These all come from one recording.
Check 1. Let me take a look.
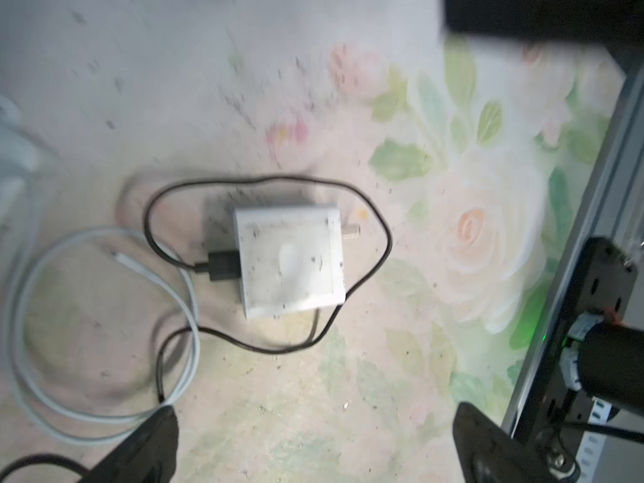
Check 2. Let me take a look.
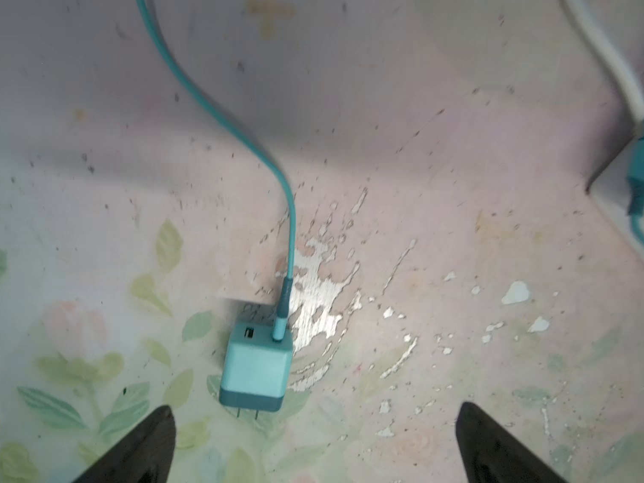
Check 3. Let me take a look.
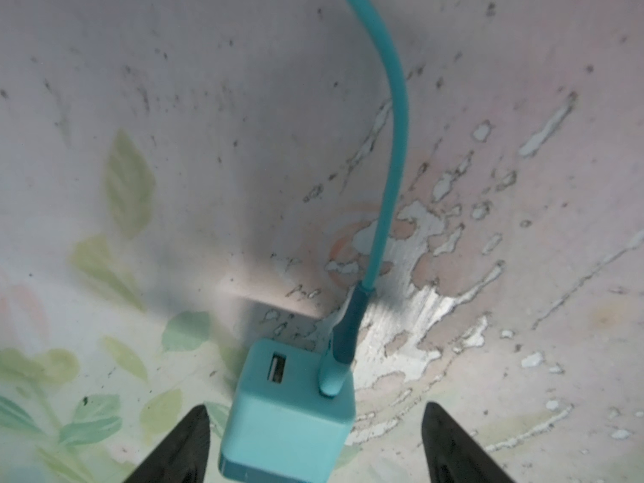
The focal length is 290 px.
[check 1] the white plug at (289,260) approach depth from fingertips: 66 millimeters
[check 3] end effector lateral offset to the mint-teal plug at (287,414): left: 9 millimeters
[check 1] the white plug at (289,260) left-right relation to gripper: left
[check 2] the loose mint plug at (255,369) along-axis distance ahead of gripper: 60 millimeters
